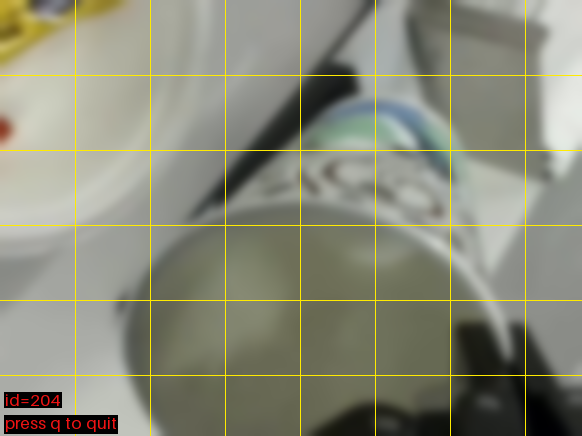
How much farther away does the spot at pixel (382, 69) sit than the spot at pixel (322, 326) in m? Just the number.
0.34

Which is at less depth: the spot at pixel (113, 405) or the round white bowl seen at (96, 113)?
round white bowl seen at (96, 113)

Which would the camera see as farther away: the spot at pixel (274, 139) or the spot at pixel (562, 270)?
spot at pixel (562, 270)

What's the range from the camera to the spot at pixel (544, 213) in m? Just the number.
0.63

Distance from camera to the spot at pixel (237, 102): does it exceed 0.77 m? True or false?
false

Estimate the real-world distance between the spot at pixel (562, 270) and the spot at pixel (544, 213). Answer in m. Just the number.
0.06

